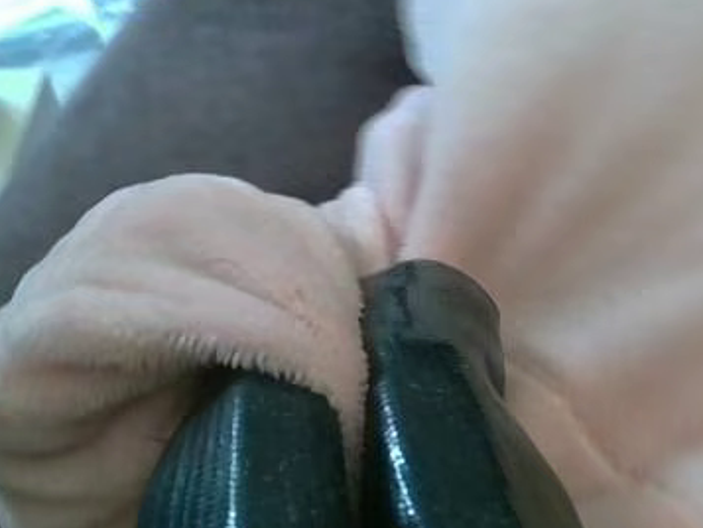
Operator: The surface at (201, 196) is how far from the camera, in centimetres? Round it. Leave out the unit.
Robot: 8
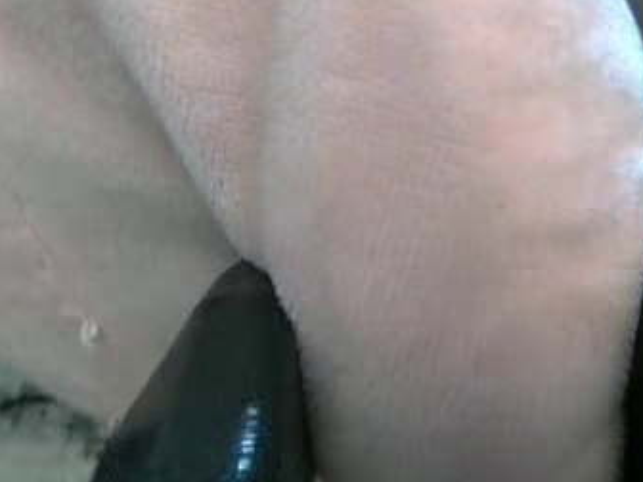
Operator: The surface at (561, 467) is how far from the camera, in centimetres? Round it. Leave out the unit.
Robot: 6
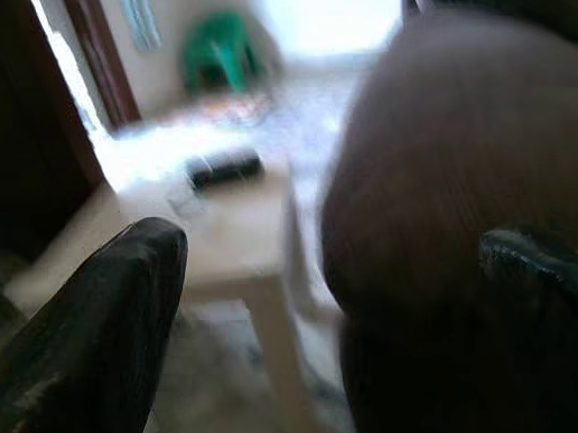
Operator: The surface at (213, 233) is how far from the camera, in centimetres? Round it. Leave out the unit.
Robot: 62
